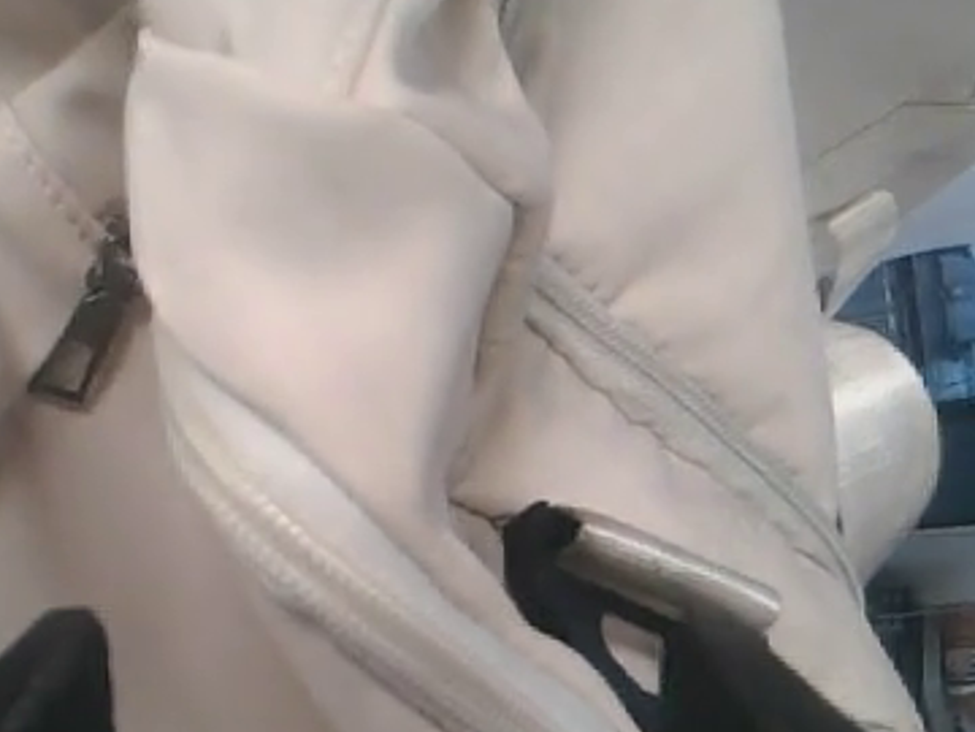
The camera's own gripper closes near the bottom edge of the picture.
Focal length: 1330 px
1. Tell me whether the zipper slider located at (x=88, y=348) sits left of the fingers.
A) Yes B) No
A
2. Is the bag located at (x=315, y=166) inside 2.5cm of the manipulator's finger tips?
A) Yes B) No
B
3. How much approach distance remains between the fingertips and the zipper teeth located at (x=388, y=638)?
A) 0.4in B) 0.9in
B
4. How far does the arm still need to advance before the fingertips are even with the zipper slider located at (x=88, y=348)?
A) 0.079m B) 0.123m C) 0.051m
B
